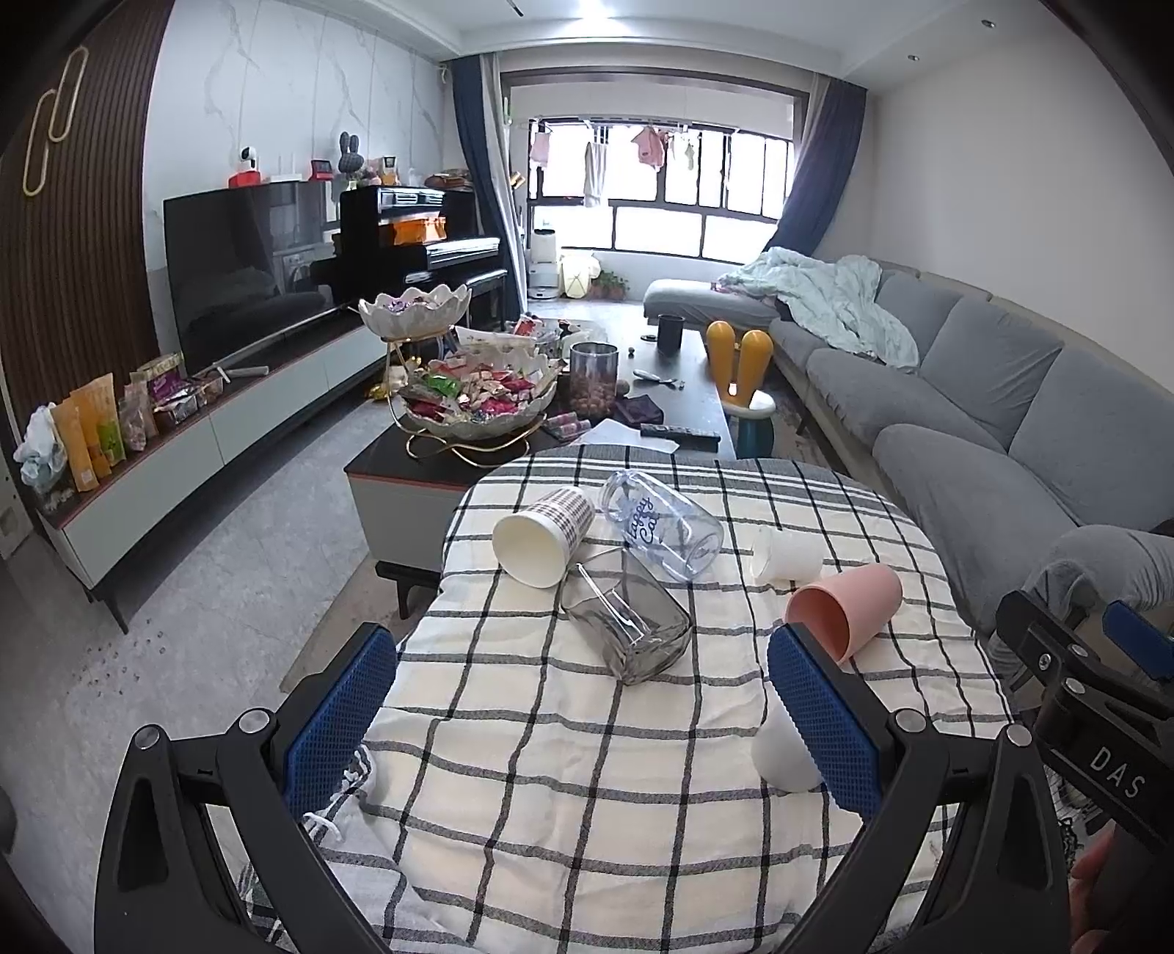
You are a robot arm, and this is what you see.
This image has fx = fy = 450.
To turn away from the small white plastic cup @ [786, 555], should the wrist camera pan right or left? left
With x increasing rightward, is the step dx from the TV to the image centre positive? yes
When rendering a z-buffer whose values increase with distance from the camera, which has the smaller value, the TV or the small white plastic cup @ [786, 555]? the small white plastic cup
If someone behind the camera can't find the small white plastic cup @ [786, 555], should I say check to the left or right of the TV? right
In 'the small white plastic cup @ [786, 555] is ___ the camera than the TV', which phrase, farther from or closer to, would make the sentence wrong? farther from
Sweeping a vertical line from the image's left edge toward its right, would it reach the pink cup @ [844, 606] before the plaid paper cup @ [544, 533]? no
